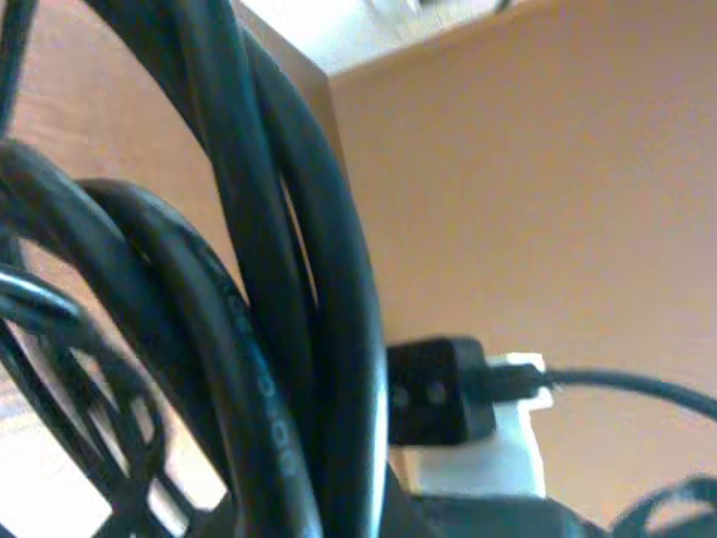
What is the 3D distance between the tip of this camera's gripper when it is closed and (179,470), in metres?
0.304

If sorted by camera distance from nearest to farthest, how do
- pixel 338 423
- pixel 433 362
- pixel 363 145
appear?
pixel 338 423, pixel 433 362, pixel 363 145

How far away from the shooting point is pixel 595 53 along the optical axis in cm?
74.1

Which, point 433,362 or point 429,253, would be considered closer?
point 433,362

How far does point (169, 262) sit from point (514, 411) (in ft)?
0.544

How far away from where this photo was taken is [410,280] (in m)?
0.837

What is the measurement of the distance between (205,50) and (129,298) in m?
0.035

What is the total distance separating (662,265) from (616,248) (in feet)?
0.209

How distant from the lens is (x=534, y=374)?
0.199 metres

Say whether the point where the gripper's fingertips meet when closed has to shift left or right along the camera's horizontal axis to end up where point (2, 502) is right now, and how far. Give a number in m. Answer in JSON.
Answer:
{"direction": "left", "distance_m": 0.171}

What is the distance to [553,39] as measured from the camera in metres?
0.758

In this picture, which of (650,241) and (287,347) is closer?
(287,347)

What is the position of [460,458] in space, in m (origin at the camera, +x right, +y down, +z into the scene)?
(0.040, 0.075, 0.196)

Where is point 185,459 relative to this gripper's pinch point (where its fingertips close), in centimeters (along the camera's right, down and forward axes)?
(-12.3, 10.9, 26.1)

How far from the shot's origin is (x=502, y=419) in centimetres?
19.4

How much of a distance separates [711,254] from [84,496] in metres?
0.795

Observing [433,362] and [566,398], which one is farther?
[566,398]

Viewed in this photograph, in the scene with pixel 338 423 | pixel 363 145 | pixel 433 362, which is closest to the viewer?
pixel 338 423

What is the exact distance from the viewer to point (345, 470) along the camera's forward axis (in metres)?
0.062

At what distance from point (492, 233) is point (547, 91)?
0.231m

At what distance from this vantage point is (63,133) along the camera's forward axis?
0.306m

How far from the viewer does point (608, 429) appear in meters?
0.745

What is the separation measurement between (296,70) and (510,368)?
0.651 meters

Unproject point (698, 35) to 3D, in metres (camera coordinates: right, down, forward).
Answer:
(0.472, -0.326, 0.701)

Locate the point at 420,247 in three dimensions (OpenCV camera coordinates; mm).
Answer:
(103, -36, 830)

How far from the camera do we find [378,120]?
0.847m

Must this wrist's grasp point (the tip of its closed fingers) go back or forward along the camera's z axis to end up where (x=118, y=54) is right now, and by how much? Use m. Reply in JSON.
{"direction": "forward", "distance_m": 0.275}
